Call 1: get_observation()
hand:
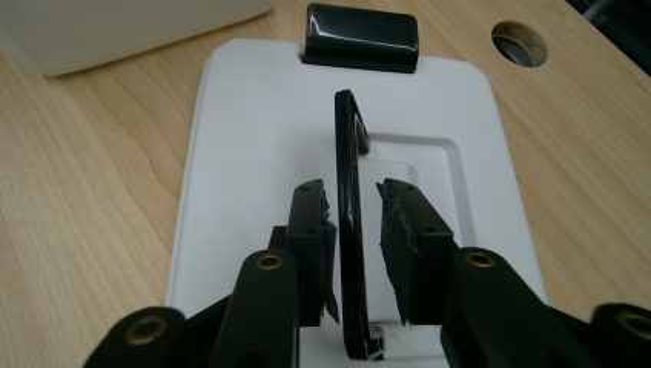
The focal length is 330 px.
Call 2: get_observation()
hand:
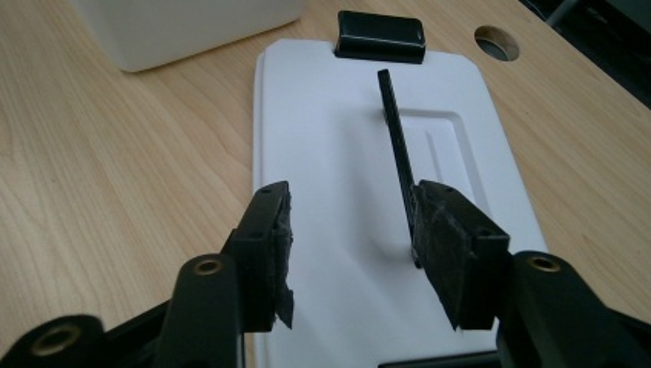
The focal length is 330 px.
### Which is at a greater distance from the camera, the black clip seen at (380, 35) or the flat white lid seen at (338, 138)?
The black clip

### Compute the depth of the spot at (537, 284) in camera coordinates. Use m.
0.062 m

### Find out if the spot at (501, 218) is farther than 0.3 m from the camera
No

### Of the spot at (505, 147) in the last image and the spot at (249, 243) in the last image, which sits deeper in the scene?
The spot at (505, 147) in the last image

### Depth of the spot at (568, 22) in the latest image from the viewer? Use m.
1.626 m

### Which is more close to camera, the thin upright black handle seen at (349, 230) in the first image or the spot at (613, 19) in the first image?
The thin upright black handle seen at (349, 230) in the first image

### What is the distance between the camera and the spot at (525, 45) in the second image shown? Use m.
0.341 m

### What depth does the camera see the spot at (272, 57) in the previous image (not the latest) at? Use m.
0.193 m

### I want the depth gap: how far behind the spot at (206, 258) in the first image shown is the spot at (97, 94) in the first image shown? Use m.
0.051 m

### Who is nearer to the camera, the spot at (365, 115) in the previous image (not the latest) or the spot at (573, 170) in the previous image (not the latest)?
The spot at (365, 115) in the previous image (not the latest)

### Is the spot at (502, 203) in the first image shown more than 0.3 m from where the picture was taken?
No

